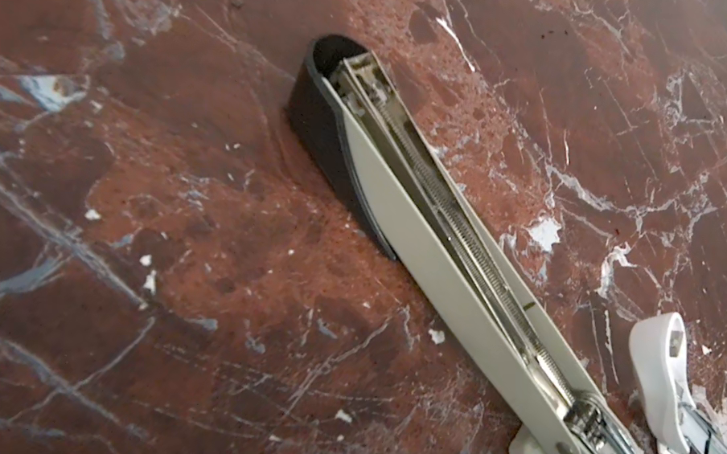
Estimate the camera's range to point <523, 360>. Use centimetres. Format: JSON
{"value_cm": 16.8}
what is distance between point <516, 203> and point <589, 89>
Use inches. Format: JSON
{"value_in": 4.2}
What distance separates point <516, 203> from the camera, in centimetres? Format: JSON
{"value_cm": 22.9}
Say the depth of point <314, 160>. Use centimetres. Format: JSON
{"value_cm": 18.9}
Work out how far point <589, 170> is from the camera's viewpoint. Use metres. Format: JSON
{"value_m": 0.262}
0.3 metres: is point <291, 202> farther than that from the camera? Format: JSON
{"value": false}
